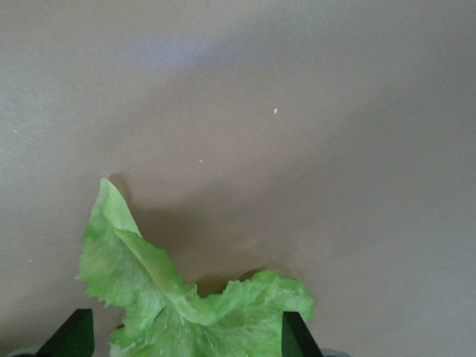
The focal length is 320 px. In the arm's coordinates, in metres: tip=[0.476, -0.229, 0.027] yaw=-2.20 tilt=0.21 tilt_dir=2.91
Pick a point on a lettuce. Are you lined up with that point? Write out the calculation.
Lettuce: pixel (182, 345)
Spot straight below the gripper: (190, 307)
Offset right in the picture ≈ -0.005 m
Offset up in the picture ≈ -0.036 m
Picture right, in the arm's axes = (cos(yaw), sin(yaw)) = (cos(-2.20), sin(-2.20)) = (-0.589, -0.808)
Picture up, in the arm's axes = (-sin(yaw), cos(yaw)) = (0.808, -0.589)
Move = offset right × picture right + offset up × picture up = -0.005 × (-0.589, -0.808) + (-0.036) × (0.808, -0.589) = (-0.026, 0.025) m
Target = tip + move = (0.476, -0.229) + (-0.026, 0.025) = (0.450, -0.204) m
Distance to move = √((-0.026)² + 0.025²) = 0.036 m
Lined up (within 0.02 m)? 0.036 ≥ 0.02, so no
